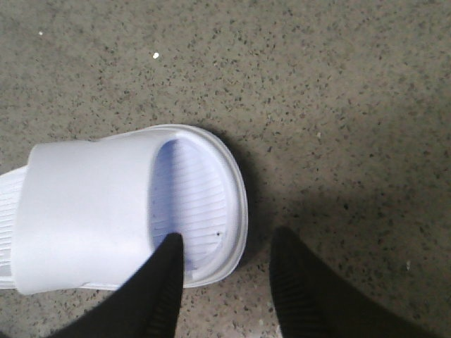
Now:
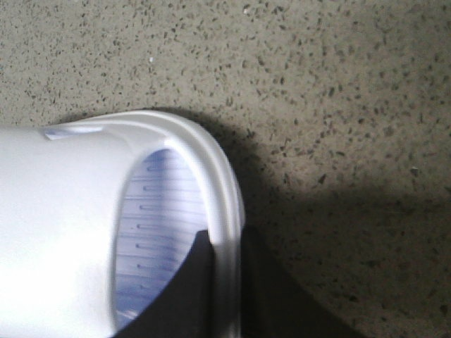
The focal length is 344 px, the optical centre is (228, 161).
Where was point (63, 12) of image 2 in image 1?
[83, 77]
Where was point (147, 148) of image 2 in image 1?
[159, 139]
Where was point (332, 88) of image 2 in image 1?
[270, 98]
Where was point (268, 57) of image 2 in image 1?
[231, 87]
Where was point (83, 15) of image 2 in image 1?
[100, 77]
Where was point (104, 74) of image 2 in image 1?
[117, 113]
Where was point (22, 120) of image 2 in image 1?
hidden
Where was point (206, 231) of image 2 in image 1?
moved
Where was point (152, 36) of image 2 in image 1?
[153, 84]
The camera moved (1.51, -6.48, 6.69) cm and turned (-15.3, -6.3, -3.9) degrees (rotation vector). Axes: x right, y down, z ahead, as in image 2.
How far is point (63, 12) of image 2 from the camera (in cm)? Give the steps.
Same point in image 1: (83, 77)
Lens distortion: small
Without the rotation = (83, 77) rotated by (15.3, 6.3, 3.9) degrees = (122, -33)
Disparity in x = 122 − 63 = 59 px
Pixels from centre = 122 − 228 = -106 px
Depth = (focal length × move right − pixels from centre × move ahead) ÷ disparity = (344 × 1.51 − (-106) × 6.69) ÷ 59 = (519.44 − (-709.14)) ÷ 59 = 1228.58 ÷ 59 = 20.8 cm
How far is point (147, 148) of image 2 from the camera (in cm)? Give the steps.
Same point in image 1: (159, 139)
Lens distortion: small
Without the rotation = (159, 139) rotated by (15.3, 6.3, 3.9) degrees = (200, 40)
Disparity in y = 40 − 148 = -108 px
Pixels from centre = 40 − 161 = -121 px
Depth = (focal length × move down − pixels from centre × move ahead) ÷ disparity = (344 × (-6.48) − (-121) × 6.69) ÷ (-108) = (-2229.12 − (-809.49)) ÷ (-108) = -1419.63 ÷ (-108) = 13.1 cm
